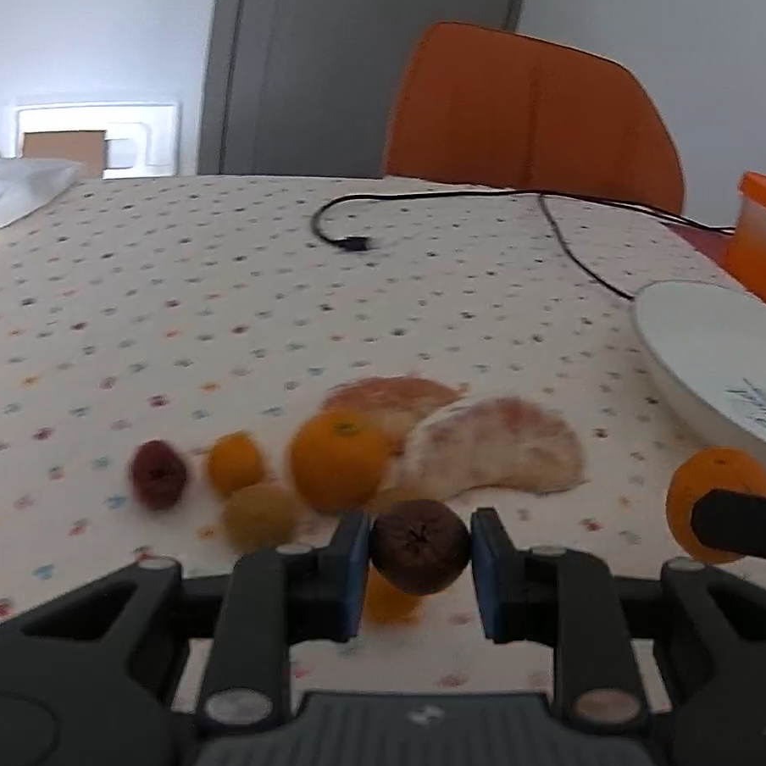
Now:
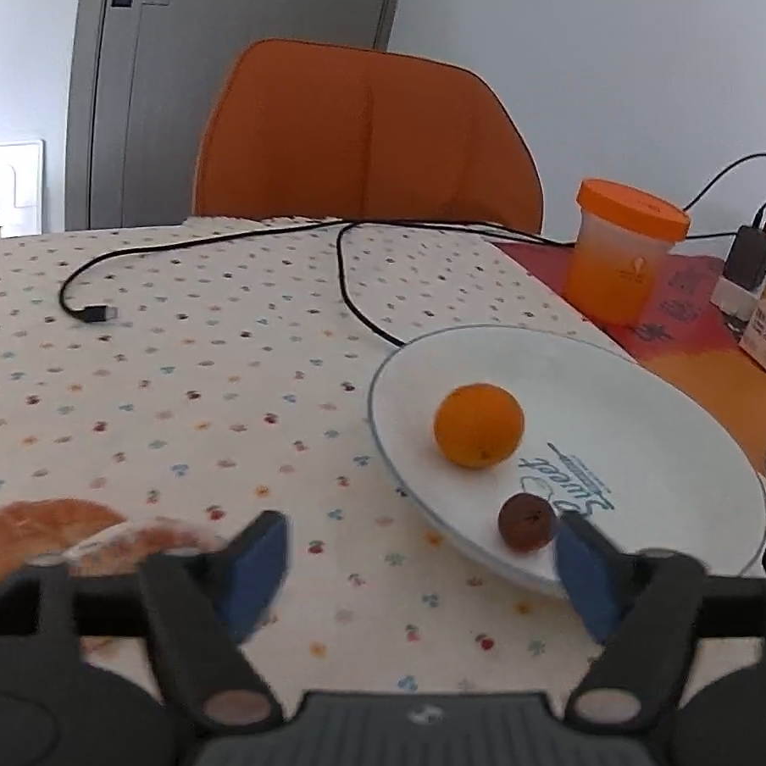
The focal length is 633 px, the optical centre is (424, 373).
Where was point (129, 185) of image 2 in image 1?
[261, 147]
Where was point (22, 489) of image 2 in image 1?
[346, 375]
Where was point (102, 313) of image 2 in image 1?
[362, 243]
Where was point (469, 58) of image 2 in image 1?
[600, 51]
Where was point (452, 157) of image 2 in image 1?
[607, 143]
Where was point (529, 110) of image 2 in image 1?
[658, 104]
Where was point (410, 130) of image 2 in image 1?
[570, 115]
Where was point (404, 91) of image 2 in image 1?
[566, 79]
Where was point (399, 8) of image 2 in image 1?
out of view
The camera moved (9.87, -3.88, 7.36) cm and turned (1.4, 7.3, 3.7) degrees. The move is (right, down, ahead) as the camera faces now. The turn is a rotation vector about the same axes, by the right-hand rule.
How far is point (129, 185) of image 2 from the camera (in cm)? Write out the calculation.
In image 1: (261, 147)
Lens distortion: too large to triangulate
Depth by eye ≈ 154.6 cm
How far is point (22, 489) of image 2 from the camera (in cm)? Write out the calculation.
In image 1: (346, 375)
Lens distortion: too large to triangulate
Depth by eye ≈ 23.5 cm
